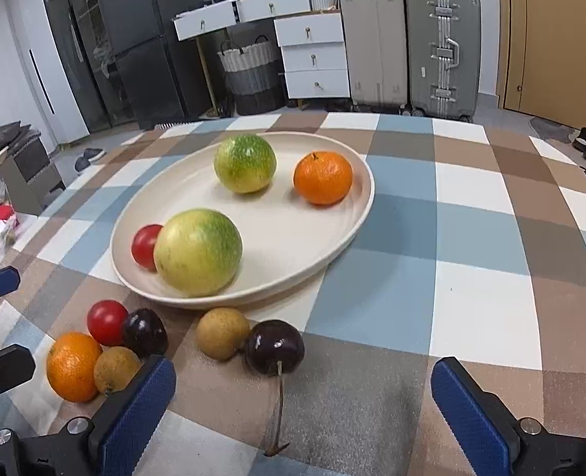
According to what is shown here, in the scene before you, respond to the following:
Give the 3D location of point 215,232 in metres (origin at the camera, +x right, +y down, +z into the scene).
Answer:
(-0.041, -0.003, 0.161)

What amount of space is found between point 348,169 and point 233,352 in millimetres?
143

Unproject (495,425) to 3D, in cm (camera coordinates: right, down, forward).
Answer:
(5.3, 4.7, 5.7)

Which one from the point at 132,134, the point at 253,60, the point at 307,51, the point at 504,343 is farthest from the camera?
the point at 132,134

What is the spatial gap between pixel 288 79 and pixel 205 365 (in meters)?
1.682

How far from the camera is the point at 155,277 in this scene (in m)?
0.198

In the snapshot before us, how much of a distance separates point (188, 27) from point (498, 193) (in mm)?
1852

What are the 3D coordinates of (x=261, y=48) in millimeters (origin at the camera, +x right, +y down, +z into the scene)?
(-180, -1055, 1502)

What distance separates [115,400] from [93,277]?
0.189 metres

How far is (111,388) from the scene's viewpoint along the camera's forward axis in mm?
123

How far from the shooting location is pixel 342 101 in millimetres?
1558

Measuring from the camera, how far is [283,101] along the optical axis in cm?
175.8

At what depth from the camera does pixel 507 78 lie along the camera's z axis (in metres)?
1.399

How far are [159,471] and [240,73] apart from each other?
1814 mm

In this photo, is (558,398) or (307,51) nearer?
(558,398)

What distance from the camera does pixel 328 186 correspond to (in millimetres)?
211

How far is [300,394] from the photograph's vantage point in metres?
0.131

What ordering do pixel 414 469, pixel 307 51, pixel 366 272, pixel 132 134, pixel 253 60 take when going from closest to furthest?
pixel 414 469 → pixel 366 272 → pixel 307 51 → pixel 253 60 → pixel 132 134

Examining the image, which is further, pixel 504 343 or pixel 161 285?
pixel 161 285

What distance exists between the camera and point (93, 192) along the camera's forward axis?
0.354 metres

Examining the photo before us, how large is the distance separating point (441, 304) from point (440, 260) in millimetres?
34

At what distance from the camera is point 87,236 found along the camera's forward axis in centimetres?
27.2
